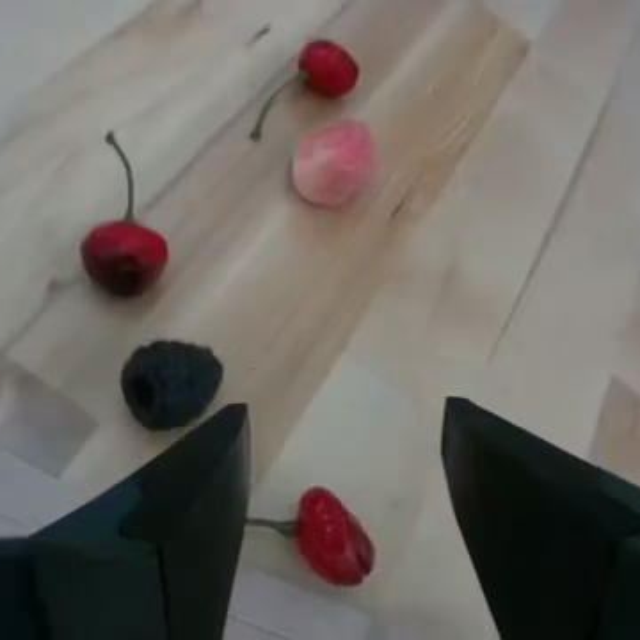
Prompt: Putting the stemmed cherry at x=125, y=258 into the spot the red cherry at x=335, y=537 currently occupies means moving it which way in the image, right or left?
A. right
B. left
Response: A

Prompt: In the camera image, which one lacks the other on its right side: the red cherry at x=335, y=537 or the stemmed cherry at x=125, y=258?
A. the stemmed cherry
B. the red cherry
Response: B

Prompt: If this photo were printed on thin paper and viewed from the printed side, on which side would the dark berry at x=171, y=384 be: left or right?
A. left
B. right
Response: A

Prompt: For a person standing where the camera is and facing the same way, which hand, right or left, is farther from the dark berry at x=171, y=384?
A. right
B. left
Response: A

